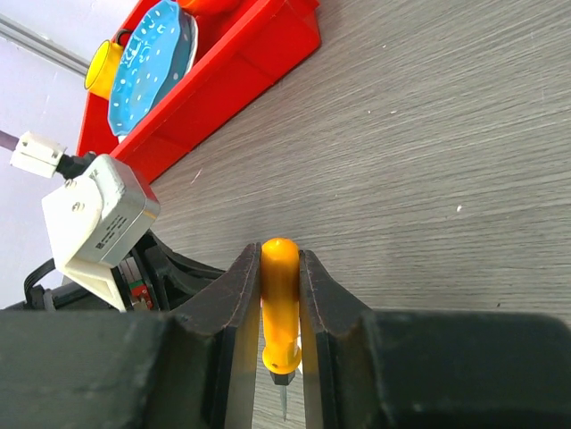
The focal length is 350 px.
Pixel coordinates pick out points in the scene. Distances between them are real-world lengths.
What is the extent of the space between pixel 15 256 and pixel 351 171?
2.308 feet

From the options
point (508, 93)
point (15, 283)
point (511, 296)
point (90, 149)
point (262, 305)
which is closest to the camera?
point (262, 305)

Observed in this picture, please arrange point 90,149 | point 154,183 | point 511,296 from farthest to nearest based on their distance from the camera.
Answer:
point 90,149, point 154,183, point 511,296

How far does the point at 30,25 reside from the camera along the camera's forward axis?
69.1cm

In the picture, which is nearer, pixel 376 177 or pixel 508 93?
pixel 508 93

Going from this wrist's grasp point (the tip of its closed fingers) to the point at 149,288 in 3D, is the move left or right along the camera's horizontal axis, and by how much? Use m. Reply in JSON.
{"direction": "left", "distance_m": 0.074}

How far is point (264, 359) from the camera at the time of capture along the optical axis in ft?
0.511

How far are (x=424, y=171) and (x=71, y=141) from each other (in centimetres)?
78.1

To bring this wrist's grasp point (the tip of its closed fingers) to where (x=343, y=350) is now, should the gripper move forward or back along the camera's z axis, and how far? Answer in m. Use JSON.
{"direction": "back", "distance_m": 0.104}

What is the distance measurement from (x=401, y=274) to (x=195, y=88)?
25.2 centimetres

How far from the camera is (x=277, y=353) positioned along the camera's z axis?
0.482ft

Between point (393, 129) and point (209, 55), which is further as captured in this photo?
point (209, 55)

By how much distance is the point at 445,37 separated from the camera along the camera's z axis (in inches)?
9.59

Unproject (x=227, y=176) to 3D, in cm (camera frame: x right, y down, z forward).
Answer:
(-6.5, -4.1, 38.0)

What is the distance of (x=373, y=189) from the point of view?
0.823ft

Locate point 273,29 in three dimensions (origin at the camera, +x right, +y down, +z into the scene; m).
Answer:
(-0.011, -0.157, 0.297)

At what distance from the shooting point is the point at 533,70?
0.653 feet

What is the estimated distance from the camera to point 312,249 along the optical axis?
0.897 feet

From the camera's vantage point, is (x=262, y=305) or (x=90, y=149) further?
(x=90, y=149)

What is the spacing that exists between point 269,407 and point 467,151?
22.7 cm

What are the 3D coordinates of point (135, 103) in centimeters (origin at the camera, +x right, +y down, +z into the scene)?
(-21.8, -15.9, 49.9)

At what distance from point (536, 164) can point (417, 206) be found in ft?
0.219

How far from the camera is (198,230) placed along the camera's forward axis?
39.1 cm

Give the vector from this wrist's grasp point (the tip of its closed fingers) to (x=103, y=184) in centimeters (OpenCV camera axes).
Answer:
(-8.1, -3.2, 1.0)

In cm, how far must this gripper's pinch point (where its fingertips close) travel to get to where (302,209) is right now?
14.5

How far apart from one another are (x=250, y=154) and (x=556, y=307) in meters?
0.280

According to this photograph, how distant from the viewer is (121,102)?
0.528 metres
